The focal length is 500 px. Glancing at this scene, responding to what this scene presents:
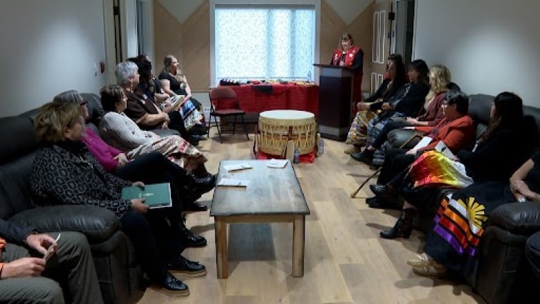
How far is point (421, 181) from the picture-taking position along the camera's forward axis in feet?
11.5

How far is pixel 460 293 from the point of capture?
298 centimetres

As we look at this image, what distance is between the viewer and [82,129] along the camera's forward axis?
2.84m

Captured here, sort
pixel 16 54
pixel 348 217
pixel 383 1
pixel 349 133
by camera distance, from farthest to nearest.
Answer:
pixel 383 1 > pixel 349 133 > pixel 348 217 > pixel 16 54

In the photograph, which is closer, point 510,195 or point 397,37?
point 510,195

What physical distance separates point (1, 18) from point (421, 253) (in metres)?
3.13

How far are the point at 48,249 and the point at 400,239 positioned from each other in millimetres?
2502

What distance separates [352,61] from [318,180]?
257cm

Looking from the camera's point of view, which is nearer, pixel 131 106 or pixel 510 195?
pixel 510 195

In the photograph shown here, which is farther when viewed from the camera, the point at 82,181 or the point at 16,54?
the point at 16,54

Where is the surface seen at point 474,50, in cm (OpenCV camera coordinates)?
(206, -102, 503)

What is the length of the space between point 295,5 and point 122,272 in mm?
6501

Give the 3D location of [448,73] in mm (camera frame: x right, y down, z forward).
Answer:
(1893, -827, 5289)

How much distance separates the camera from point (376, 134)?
5730mm

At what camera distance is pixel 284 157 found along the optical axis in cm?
586

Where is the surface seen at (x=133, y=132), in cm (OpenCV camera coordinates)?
(-112, -16, 410)

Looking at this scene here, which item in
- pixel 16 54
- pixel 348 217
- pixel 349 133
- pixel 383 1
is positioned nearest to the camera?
pixel 16 54

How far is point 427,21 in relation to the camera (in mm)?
6133

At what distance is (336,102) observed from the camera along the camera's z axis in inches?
274

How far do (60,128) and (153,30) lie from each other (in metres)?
5.83

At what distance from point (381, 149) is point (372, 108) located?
3.19 feet

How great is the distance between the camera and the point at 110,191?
3016 millimetres

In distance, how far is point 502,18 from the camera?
14.8 ft
